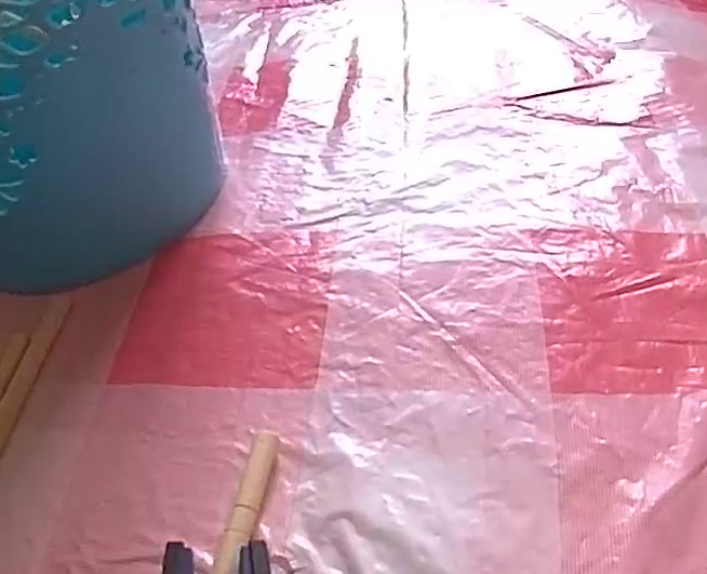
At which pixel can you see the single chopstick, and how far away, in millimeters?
[249, 491], 135 millimeters

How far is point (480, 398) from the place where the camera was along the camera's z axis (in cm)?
14.8

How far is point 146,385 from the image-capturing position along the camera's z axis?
0.523 feet

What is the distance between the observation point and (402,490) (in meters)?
0.133

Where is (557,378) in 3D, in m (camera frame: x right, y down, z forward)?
(0.048, 0.020, 0.149)

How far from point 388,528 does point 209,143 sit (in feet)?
0.427

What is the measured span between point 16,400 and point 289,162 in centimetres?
11.7

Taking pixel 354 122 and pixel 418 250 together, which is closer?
pixel 418 250

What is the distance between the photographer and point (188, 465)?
142mm

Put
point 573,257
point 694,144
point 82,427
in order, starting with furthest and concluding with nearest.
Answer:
point 694,144 > point 573,257 > point 82,427

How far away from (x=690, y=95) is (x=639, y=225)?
9.1cm

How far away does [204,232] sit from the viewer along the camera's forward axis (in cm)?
19.9

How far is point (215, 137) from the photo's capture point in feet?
0.688

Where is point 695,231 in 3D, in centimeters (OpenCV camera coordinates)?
(10.3, -2.0, 18.0)

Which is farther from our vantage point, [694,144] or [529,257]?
[694,144]

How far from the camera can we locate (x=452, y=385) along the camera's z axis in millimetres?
151

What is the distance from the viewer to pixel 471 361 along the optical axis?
155 millimetres

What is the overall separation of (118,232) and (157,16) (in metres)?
0.064
